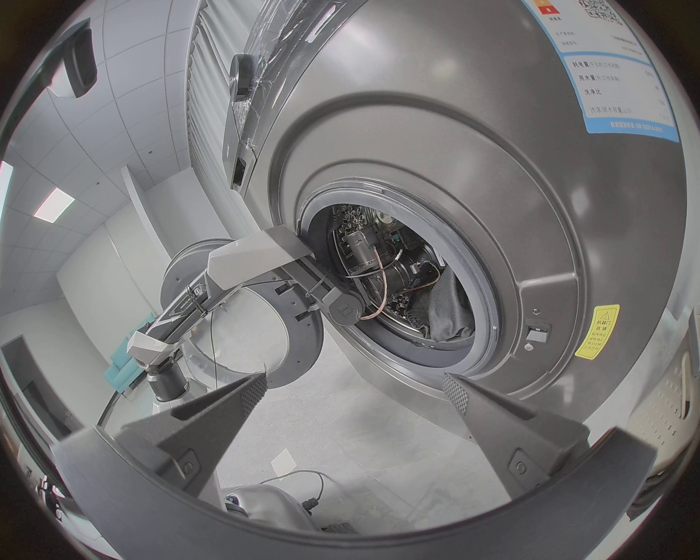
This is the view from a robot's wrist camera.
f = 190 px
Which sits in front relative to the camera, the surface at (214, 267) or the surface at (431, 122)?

The surface at (431, 122)

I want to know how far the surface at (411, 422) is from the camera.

Roughly 465 millimeters

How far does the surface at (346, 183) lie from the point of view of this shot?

Roughly 162 millimeters

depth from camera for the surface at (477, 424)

Roughly 61 millimeters

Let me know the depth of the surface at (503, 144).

Roughly 65 millimeters

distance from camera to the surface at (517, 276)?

Roughly 105 millimeters

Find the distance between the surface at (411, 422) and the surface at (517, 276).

Roughly 560 millimeters

